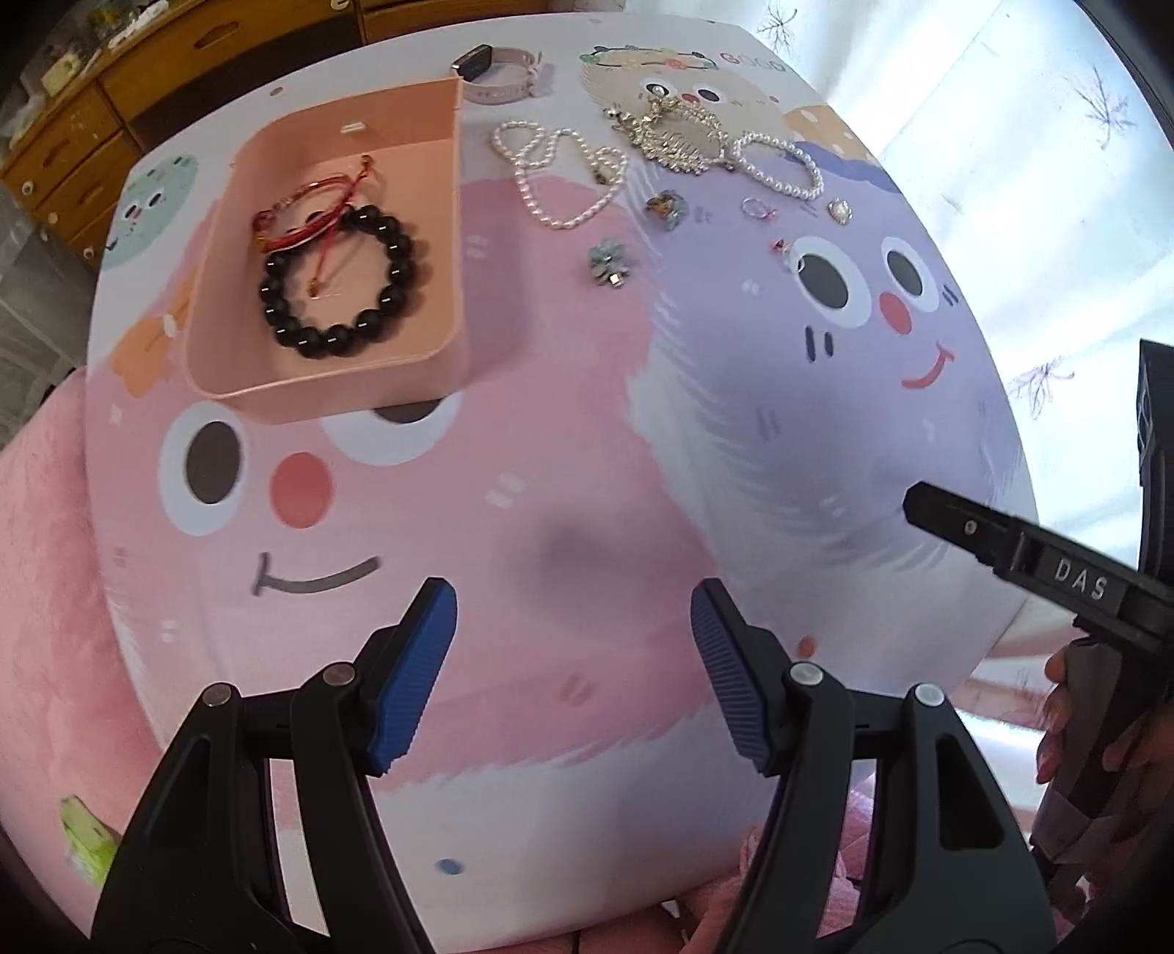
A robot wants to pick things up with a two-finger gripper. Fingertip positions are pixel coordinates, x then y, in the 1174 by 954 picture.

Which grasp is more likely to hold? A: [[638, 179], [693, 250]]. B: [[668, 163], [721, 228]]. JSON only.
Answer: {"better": "A", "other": "misses"}

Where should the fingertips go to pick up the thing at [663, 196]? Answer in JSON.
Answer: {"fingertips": [[651, 244], [677, 181]]}

